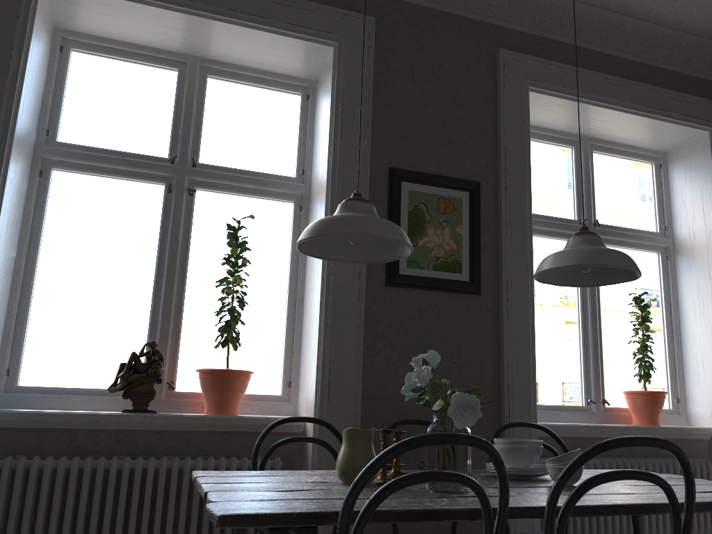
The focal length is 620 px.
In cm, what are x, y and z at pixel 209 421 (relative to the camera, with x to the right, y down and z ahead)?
(-78, 69, 276)

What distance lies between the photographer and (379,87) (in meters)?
3.22

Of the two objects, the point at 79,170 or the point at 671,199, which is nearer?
the point at 79,170

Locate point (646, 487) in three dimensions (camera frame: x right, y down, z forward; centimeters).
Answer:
(89, 74, 207)

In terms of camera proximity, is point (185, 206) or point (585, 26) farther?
point (585, 26)

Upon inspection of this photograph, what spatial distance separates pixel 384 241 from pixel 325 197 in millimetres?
956

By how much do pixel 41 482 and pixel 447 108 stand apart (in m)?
2.60

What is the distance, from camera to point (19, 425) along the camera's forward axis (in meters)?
2.54

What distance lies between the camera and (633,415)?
12.1ft

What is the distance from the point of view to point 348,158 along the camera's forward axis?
304 centimetres

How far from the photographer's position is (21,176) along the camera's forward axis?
277 cm

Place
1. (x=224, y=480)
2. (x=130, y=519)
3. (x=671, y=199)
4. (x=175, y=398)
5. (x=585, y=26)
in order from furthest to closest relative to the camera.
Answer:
(x=671, y=199) → (x=585, y=26) → (x=175, y=398) → (x=130, y=519) → (x=224, y=480)

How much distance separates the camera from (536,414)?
123 inches

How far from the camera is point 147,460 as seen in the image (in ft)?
8.65

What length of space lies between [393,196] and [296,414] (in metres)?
1.20

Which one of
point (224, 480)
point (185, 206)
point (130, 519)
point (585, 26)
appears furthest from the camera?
point (585, 26)

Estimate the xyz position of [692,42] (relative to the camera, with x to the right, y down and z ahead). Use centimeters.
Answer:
(198, -143, 393)

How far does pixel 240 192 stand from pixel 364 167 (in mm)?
701

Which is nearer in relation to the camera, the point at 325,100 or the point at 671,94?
the point at 325,100

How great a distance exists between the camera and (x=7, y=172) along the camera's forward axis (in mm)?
2537

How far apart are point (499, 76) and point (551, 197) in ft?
17.0

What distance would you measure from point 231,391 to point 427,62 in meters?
2.00

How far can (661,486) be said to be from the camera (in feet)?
4.81
